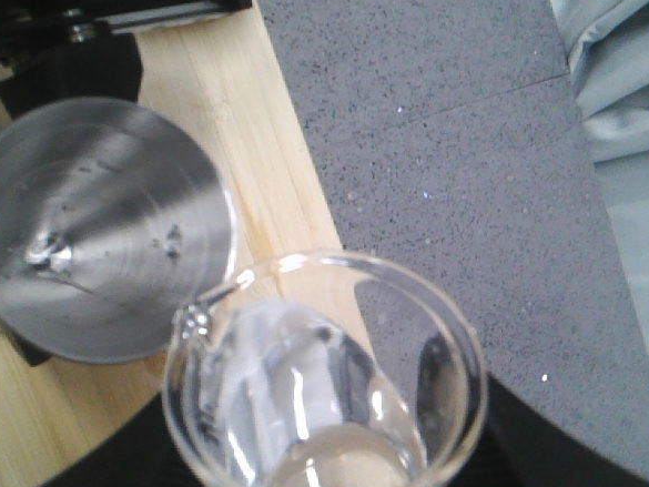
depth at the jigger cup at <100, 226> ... 4.7 inches.
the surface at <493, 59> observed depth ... 16.6 inches.
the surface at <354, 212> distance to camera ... 12.6 inches.
